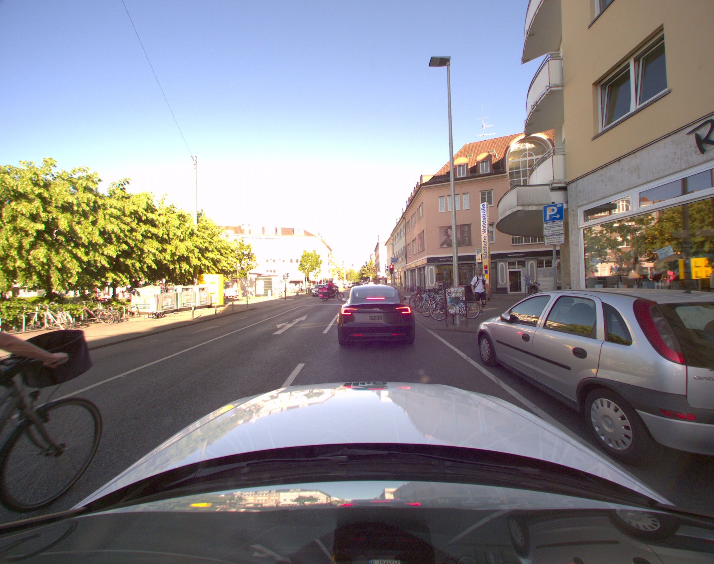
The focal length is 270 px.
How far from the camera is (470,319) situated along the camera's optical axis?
9.84 meters

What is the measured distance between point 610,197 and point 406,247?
32435mm

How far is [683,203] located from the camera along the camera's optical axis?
5.52 meters

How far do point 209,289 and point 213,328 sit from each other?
10.7 meters

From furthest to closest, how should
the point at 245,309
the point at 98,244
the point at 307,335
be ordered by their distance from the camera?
the point at 245,309
the point at 98,244
the point at 307,335

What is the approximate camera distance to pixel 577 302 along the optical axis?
288 cm

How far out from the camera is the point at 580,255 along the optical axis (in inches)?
322

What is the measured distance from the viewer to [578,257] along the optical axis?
8.26m

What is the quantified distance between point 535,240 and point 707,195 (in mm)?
21065

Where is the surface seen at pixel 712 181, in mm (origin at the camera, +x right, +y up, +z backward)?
(6621, 1834, -5041)

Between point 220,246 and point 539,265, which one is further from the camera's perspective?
point 539,265

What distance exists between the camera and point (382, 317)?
5.80 m

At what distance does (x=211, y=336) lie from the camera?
338 inches

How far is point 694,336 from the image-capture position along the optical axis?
2.20 m

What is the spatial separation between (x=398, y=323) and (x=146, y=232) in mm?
15494

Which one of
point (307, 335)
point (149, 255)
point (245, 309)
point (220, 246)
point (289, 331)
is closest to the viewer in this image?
point (307, 335)

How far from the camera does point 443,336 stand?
23.7ft

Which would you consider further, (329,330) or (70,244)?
(70,244)

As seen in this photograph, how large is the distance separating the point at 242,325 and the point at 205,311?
8.31 m

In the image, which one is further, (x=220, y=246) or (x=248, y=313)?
(x=220, y=246)

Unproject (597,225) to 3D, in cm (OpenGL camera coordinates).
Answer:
(702, 162, -796)

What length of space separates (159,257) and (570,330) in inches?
699

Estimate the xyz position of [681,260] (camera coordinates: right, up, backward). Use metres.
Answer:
(6.99, 0.43, -5.84)
